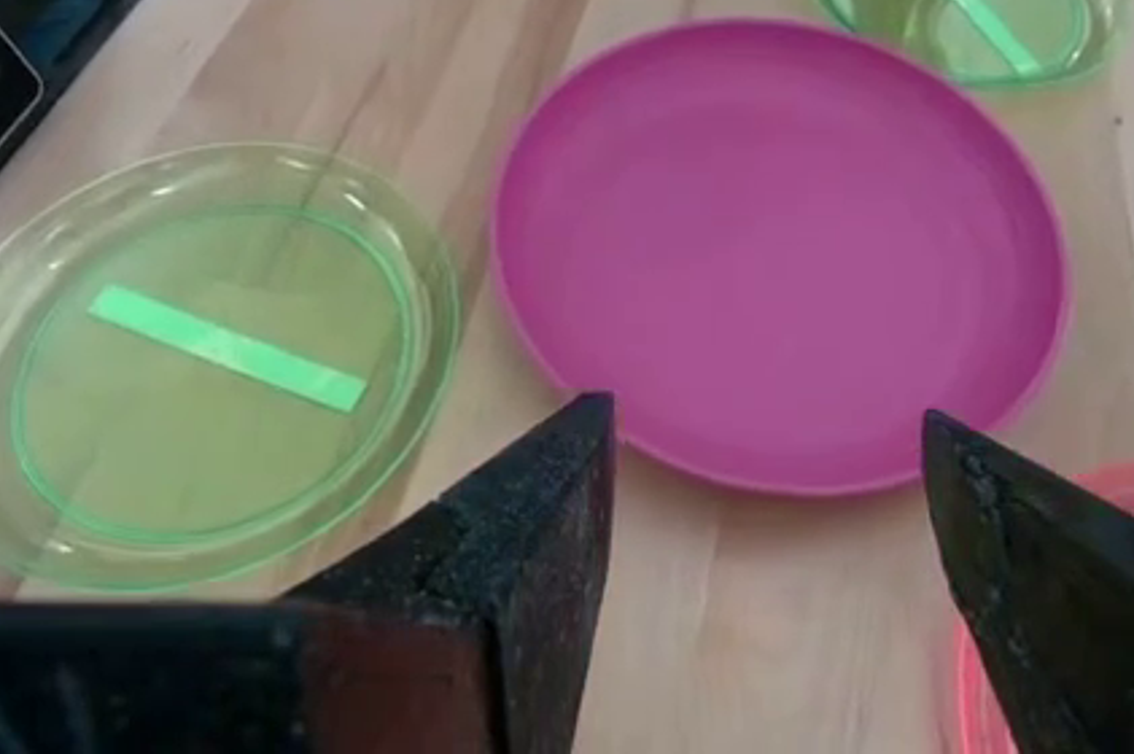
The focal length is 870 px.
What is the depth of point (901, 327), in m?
0.294
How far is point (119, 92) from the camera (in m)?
0.338
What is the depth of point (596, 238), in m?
0.304
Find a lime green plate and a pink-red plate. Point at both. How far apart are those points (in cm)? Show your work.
Lime green plate: pixel (197, 340), depth ≈ 28.3 cm
Pink-red plate: pixel (779, 246), depth ≈ 31.0 cm
Difference across the image ≈ 19.6 cm
Depth difference = 31.0 - 28.3 = 2.7 cm
Total distance = √(difference across the image² + depth difference²) = √(19.6² + 2.7²) = 19.8 cm
